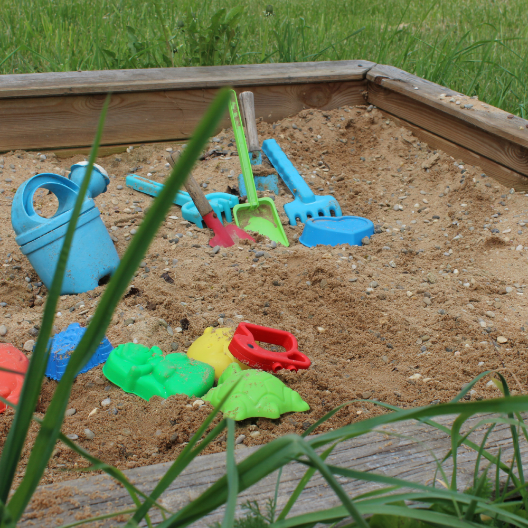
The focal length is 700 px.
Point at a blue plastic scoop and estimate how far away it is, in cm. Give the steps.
Pixel: (186, 200)
Opposite edges: (126, 182), (231, 212)
Size in pixels = √((231 - 126)² + (212 - 182)²) = 109 px
True size ≈ 23.0 cm
Distance from the camera = focal length × true size / size in pixels = 700 × 23.0 / 109 = 147.7 cm
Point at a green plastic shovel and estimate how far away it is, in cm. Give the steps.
Pixel: (254, 206)
Opposite edges: (231, 91), (270, 239)
Size in pixels = √((270 - 231)² + (239 - 91)²) = 153 px
True size ≈ 32.2 cm
Distance from the camera = focal length × true size / size in pixels = 700 × 32.2 / 153 = 147.3 cm
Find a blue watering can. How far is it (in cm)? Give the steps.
Pixel: (53, 230)
Opposite edges: (47, 173), (85, 290)
Size in pixels = √((85 - 47)² + (290 - 173)²) = 123 px
True size ≈ 21.3 cm
Distance from the camera = focal length × true size / size in pixels = 700 × 21.3 / 123 = 121.2 cm
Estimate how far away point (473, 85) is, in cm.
171.5
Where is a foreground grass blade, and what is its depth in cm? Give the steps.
Pixel: (109, 304)
Opposite edges: (10, 510), (223, 89)
Size in pixels = √((223 - 10)² + (510 - 89)²) = 472 px
True size ≈ 41.7 cm
Distance from the camera = focal length × true size / size in pixels = 700 × 41.7 / 472 = 61.8 cm
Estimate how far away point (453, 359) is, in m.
1.07
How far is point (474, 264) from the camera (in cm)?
129.2
